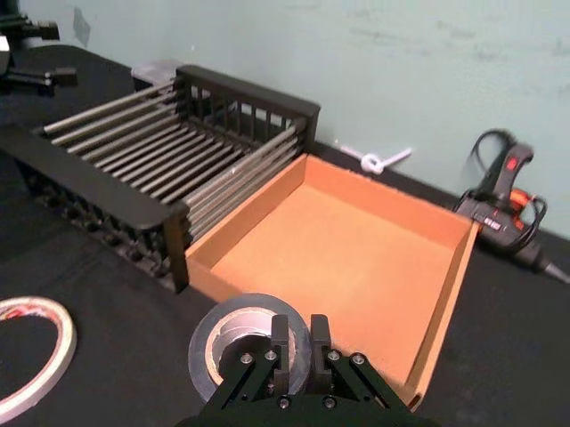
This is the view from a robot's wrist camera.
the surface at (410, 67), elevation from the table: 132 mm.
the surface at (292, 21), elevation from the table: 150 mm.
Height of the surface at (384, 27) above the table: 166 mm.
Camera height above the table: 254 mm.
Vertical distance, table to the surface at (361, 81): 102 mm.
